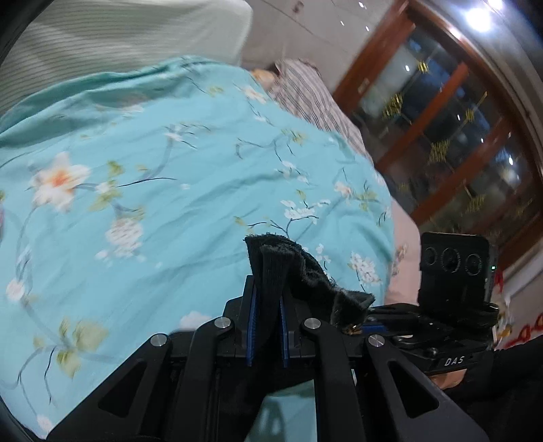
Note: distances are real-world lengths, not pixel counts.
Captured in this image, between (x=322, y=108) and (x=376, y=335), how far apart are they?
1491 millimetres

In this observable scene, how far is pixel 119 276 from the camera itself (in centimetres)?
18.2

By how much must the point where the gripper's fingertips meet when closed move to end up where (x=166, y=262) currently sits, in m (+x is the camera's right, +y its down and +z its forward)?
(-0.112, 0.004, 0.082)

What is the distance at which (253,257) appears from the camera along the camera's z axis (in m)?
0.108

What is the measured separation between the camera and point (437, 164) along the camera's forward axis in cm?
147.8

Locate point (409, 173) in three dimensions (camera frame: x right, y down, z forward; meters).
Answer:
(1.494, -0.570, 1.771)

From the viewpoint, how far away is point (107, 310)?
6.17 inches

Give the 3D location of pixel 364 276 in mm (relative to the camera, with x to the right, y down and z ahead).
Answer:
(169, 82, 326)

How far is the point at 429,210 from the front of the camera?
176.6cm

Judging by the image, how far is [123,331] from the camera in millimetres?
154

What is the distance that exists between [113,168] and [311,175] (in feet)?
1.209

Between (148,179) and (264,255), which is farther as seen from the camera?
(148,179)

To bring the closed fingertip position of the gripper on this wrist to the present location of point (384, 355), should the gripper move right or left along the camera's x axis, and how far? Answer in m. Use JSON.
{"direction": "right", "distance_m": 0.042}

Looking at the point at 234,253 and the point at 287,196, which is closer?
the point at 234,253

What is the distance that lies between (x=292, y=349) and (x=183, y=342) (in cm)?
4.2

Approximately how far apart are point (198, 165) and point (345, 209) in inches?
11.27

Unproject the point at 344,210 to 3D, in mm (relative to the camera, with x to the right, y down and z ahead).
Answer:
(155, -36, 395)

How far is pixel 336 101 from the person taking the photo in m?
1.563

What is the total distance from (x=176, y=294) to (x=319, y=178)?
13.91 inches

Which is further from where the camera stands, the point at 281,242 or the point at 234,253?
the point at 234,253

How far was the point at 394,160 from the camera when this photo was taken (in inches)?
71.55

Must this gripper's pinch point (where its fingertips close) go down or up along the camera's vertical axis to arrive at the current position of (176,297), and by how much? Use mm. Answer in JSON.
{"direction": "down", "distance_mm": 39}

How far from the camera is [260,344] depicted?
0.102m

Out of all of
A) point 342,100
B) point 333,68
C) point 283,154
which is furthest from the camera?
point 342,100

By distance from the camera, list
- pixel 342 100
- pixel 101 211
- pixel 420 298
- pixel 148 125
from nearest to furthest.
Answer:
1. pixel 420 298
2. pixel 101 211
3. pixel 148 125
4. pixel 342 100

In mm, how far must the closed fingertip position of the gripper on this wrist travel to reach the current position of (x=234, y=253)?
130

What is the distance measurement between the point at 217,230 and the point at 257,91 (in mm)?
551
